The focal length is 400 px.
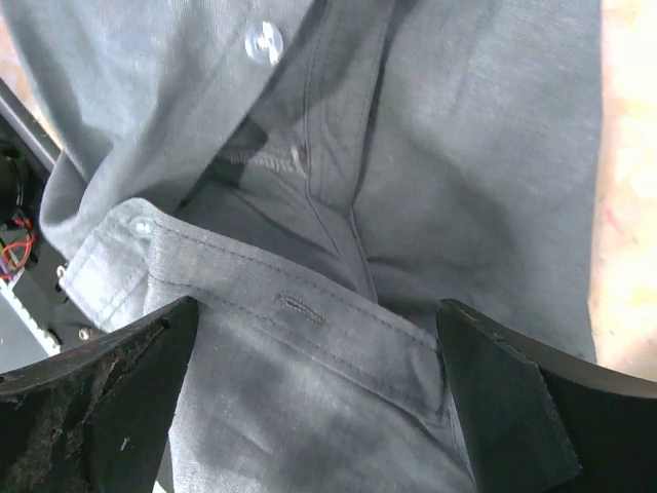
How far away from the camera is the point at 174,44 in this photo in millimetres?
116

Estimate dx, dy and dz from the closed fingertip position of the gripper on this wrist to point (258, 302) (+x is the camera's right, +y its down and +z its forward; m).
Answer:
(-0.021, -0.002, -0.008)

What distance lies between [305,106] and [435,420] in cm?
13.5

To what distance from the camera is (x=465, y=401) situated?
12.1 cm

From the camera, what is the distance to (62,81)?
0.180 metres

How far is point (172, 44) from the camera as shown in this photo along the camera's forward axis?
116 mm

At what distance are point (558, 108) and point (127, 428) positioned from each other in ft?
0.608

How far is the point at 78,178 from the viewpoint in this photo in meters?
0.199

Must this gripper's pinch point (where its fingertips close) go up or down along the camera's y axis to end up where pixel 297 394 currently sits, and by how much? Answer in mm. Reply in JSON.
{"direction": "down", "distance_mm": 32}

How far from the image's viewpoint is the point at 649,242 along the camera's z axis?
0.188 metres

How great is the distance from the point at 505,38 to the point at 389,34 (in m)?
0.047

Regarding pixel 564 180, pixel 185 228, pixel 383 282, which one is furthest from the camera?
pixel 383 282

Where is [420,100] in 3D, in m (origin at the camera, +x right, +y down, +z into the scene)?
(0.040, -0.066, 0.176)

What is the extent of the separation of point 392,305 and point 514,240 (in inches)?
2.69

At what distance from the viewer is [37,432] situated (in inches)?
2.56

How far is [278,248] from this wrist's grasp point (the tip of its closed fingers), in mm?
35

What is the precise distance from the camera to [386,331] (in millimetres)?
144

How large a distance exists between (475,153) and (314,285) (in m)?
0.094

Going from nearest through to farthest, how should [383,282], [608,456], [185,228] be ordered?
[608,456], [185,228], [383,282]

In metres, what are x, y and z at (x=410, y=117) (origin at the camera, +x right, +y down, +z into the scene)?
(0.037, -0.059, 0.180)

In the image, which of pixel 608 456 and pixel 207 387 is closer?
pixel 608 456

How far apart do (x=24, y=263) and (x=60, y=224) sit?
180 millimetres

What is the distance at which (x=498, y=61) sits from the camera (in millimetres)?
162

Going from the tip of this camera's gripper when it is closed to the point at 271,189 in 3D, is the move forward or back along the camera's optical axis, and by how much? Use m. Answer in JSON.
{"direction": "forward", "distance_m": 0.028}

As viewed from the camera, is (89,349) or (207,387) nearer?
(89,349)

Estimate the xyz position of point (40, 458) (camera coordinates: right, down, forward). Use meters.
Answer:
(-0.048, 0.035, 0.066)

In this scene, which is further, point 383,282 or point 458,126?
point 383,282
